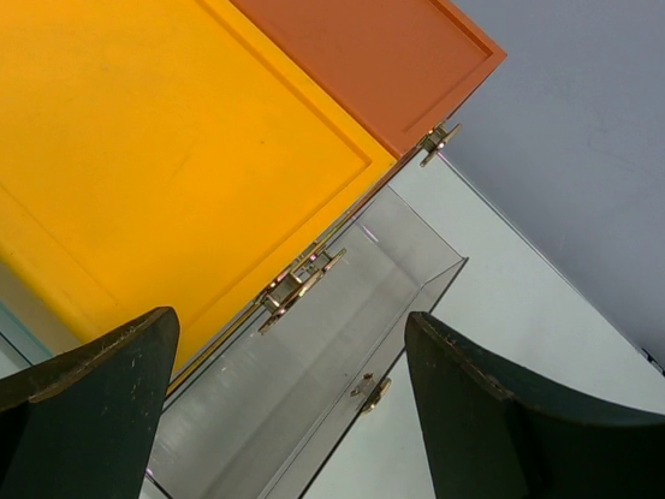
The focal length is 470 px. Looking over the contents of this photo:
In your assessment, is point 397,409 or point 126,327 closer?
point 126,327

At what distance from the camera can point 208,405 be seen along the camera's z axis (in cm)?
36.6

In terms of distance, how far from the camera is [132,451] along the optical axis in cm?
11.1

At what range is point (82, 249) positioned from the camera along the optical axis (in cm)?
15.5

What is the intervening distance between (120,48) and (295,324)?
11.25 inches

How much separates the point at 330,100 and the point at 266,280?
11.1 cm

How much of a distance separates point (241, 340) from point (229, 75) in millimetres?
245

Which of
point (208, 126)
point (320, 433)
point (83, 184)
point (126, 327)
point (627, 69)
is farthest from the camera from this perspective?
point (627, 69)

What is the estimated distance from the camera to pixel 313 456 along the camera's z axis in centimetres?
38.7

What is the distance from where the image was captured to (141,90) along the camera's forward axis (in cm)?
19.7

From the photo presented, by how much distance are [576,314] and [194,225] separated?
22.96 inches

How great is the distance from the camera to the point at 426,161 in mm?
318

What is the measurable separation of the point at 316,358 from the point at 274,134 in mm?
261

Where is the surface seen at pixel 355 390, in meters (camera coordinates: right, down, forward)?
(0.020, 0.127, 0.421)

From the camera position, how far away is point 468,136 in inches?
26.45

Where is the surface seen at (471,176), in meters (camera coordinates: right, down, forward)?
(0.203, -0.106, 0.701)

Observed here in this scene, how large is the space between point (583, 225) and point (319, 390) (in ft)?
1.484

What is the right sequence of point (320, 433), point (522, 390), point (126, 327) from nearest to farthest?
point (522, 390), point (126, 327), point (320, 433)

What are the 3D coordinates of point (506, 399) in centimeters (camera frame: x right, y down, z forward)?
(2.9, 2.5, 7.9)

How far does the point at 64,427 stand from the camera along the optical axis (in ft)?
0.259

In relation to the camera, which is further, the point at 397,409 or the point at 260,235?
the point at 397,409

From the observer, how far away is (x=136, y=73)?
0.200 m

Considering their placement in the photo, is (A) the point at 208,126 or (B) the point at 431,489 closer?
(A) the point at 208,126
